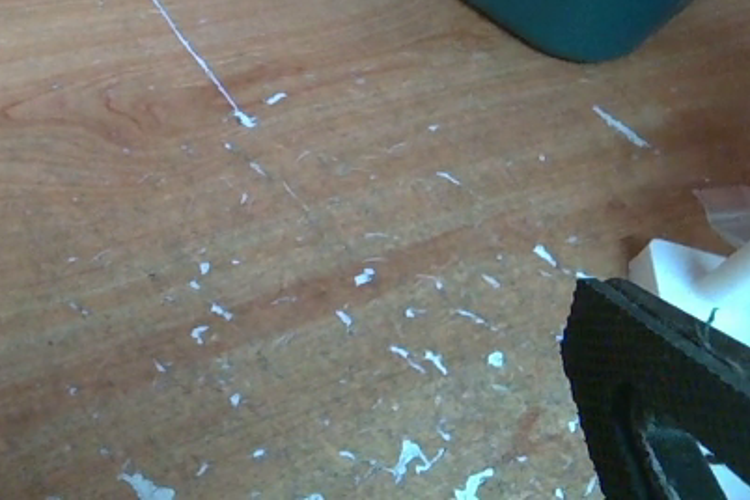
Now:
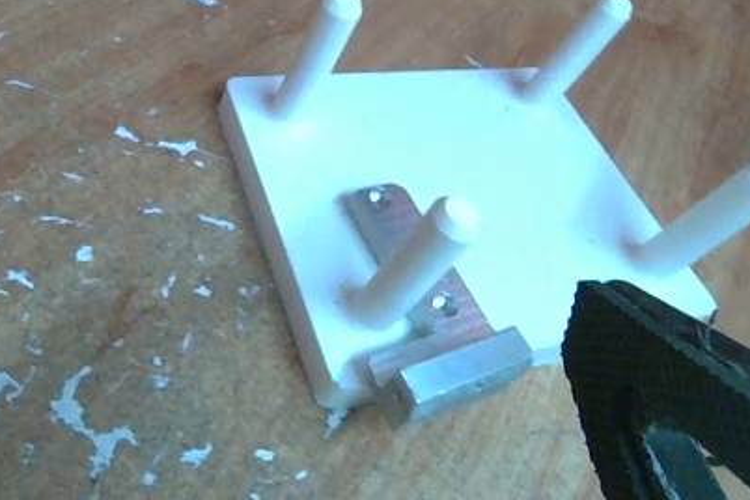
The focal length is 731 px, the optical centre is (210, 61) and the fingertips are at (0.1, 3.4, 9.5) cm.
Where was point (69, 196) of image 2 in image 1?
[486, 299]
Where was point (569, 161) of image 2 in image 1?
out of view
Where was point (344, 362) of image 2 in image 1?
out of view
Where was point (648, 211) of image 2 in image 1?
out of view
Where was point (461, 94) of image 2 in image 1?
out of view
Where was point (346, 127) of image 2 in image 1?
out of view
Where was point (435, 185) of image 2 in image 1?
out of view
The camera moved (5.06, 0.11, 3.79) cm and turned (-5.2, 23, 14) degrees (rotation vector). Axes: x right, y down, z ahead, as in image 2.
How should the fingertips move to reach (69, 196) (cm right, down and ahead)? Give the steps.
Match in image 1: (486, 299)
Lens distortion: small
Corrected for the turn = (486, 299) rotated by (5.2, -23, -14) degrees = (217, 180)
Parallax in x = 217 − 69 = 148 px
Pixels from centre = 217 − 210 = 7 px
Depth = (focal length × move right − pixels from centre × move ahead) / parallax = (731 × 5.06 − 7 × 3.79) / 148 = (3698.86 − 26.53) / 148 = 3672.33 / 148 = 24.8 cm
Right of the camera = (x − centre x) × depth / focal length = (69 − 210) × 24.8 / 731 = -4.8 cm
Down from the camera = (y − centre y) × depth / focal length = (196 − 61) × 24.8 / 731 = 4.6 cm
Offset = (right, down, depth) − fingertips = (-4.8, 4.6, 24.8) − (0.1, 3.4, 9.5) = (-4.9, 1.2, 15.3) cm
Between the fingers? no
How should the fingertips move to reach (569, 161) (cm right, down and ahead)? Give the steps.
Match in image 1: out of view, so can't triangulate
Depth by eye ≈ 29.4 cm
Right of the camera ≈ 14.6 cm
Down from the camera ≈ 4.1 cm
Offset = (right, down, depth) − fingertips = (14.6, 4.1, 29.4) − (0.1, 3.4, 9.5) = (14.5, 0.7, 19.9) cm
Between the fingers? no
